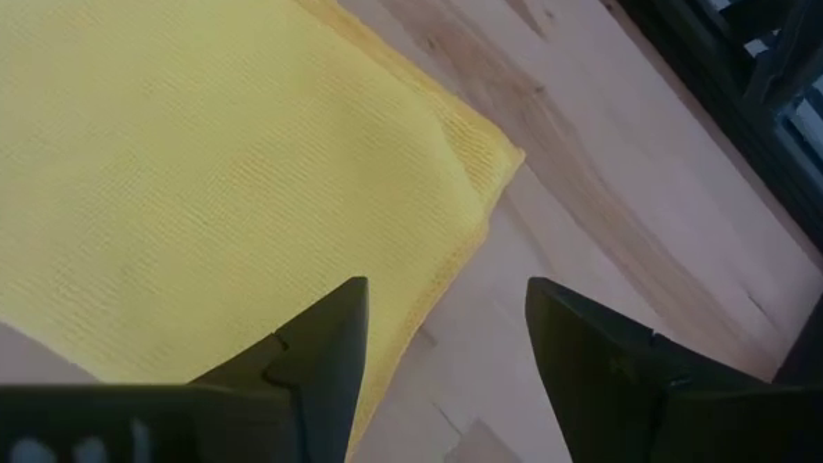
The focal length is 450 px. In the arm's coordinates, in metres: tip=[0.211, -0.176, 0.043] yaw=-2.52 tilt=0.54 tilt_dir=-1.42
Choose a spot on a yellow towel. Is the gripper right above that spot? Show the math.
Yellow towel: pixel (219, 160)
Spot straight below the gripper: (400, 286)
Gap right in the picture ~ -0.062 m
Gap up in the picture ~ 0.043 m
Picture right, in the arm's axes = (cos(yaw), sin(yaw)) = (cos(-2.52), sin(-2.52)) = (-0.813, -0.582)
Picture up, in the arm's axes = (-sin(yaw), cos(yaw)) = (0.582, -0.813)
Move = gap right * picture right + gap up * picture up = -0.062 * (-0.813, -0.582) + 0.043 * (0.582, -0.813) = (0.075, 0.001) m
Goal = tip + move = (0.211, -0.176) + (0.075, 0.001) = (0.286, -0.175) m
Length of the move = sqrt(0.075**2 + 0.001**2) = 0.075 m
Lined up (within 0.02 m)? 0.075 >= 0.02, so no
